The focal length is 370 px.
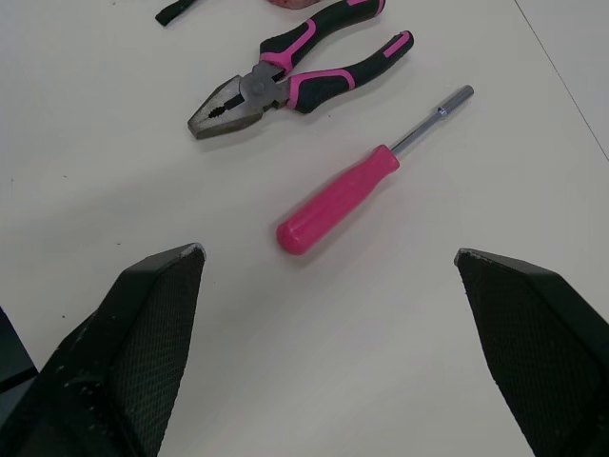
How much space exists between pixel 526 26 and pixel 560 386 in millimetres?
314

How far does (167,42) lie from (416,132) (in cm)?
15.7

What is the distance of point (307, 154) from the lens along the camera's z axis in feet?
0.726

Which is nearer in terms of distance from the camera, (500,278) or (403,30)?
(500,278)

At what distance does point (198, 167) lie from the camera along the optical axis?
0.204 metres

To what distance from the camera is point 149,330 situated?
0.067 meters

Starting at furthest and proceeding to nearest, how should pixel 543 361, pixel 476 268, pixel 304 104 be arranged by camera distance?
pixel 304 104 → pixel 476 268 → pixel 543 361

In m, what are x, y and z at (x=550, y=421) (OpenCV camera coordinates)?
(0.044, 0.034, 0.066)

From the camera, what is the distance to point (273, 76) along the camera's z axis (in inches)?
8.35

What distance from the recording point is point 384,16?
0.815 feet

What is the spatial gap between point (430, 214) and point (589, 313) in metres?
0.176

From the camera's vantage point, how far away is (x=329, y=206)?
0.678 feet

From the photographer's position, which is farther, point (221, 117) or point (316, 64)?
point (316, 64)

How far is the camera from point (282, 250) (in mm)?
209

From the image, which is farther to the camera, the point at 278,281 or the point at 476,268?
the point at 278,281

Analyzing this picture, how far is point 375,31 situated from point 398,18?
21 mm

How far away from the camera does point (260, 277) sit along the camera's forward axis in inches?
8.00

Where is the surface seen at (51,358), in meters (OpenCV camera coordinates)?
(-0.039, 0.020, 0.057)

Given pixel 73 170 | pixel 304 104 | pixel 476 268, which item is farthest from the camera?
pixel 304 104

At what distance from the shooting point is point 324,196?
0.677ft

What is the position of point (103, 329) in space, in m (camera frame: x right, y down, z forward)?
(-0.033, 0.016, 0.061)

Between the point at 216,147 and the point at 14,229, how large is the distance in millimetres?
106
